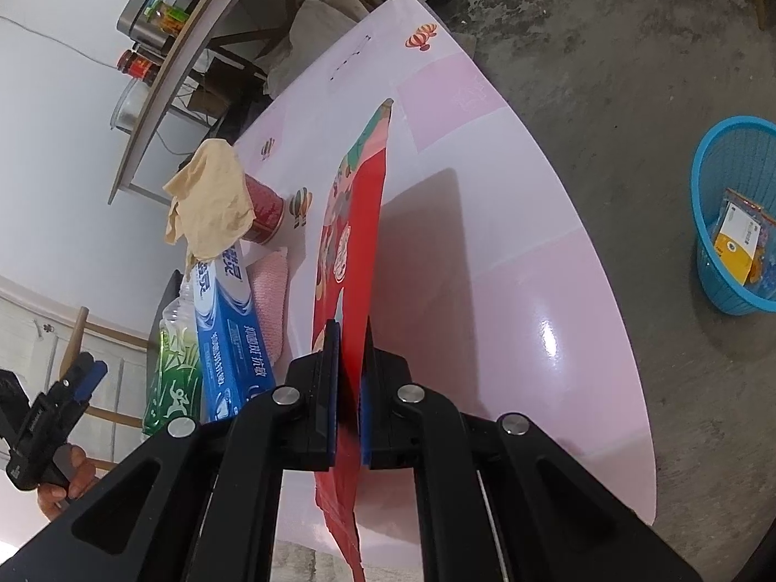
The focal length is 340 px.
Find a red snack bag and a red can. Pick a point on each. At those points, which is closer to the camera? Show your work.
Red snack bag: pixel (352, 262), depth ≈ 11.4 cm
Red can: pixel (266, 202), depth ≈ 34.2 cm
Comparison: 11.4 < 34.2
Closer: red snack bag
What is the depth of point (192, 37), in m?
0.631
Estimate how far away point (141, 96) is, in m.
1.058
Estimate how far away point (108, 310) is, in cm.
133.3
